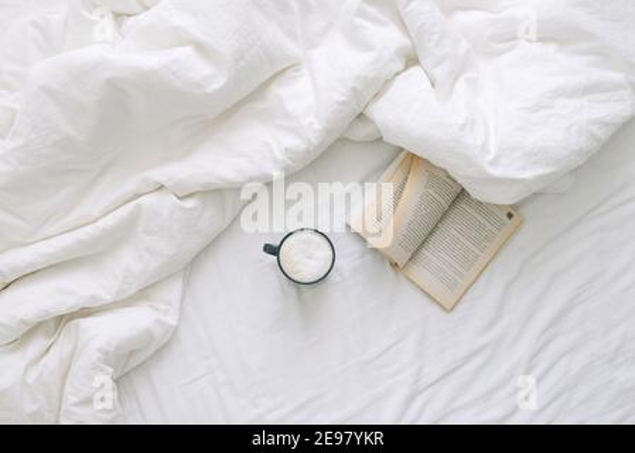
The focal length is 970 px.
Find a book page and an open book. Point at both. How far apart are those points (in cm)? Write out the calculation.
Book page: pixel (460, 248), depth: about 147.5 cm
Open book: pixel (433, 228), depth: about 148.8 cm
Offset in the image plane: about 4.9 cm
Depth offset = 148.8 - 147.5 = 1.3 cm
Total distance = sqrt(offset in the image plane^2 + depth offset^2) = sqrt(4.9^2 + 1.3^2) = 5.1 cm
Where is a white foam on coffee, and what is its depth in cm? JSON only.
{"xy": [306, 256], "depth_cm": 142.5}
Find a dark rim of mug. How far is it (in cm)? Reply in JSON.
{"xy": [292, 235], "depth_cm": 142.8}
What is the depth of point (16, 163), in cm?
138.3
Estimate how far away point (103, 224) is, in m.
1.411
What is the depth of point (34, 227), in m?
1.416
